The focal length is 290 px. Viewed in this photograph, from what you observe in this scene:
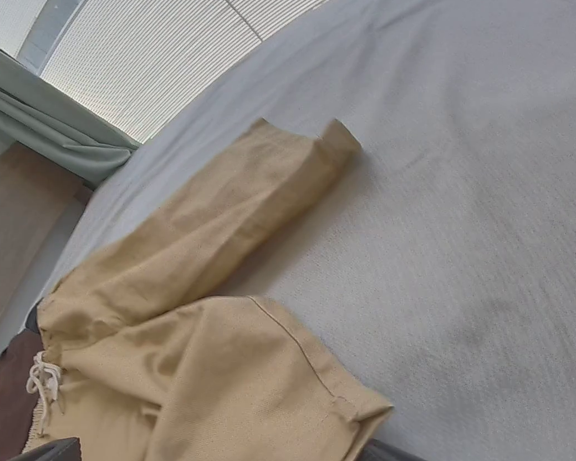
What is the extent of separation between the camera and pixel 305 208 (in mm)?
190

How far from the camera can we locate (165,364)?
0.502 ft

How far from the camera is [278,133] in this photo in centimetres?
32.2

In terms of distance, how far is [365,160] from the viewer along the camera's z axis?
0.684 feet

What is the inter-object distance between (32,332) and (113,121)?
1.045m

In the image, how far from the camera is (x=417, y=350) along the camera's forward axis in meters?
0.113

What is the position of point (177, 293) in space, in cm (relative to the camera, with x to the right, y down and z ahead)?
(-7.7, 4.3, 18.9)

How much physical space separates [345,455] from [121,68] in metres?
1.352

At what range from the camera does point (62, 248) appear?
948 mm

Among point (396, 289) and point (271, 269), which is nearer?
point (396, 289)

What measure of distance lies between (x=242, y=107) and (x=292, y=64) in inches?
4.66

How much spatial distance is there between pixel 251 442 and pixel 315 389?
1.26 inches

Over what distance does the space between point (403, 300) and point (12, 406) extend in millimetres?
538

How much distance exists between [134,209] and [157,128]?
0.838m

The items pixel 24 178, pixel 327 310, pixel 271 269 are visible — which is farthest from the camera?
pixel 24 178

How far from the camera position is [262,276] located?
0.620 ft

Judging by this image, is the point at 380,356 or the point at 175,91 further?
the point at 175,91

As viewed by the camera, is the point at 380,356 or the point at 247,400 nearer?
the point at 247,400

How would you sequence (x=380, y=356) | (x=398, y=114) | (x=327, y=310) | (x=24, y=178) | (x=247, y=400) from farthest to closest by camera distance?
(x=24, y=178), (x=398, y=114), (x=327, y=310), (x=380, y=356), (x=247, y=400)

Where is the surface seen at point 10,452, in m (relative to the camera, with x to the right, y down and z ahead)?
(-0.383, 0.302, 0.198)

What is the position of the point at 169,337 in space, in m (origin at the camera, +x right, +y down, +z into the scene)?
(-0.078, 0.070, 0.171)

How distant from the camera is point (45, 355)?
0.895 ft

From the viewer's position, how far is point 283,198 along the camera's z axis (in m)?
0.183
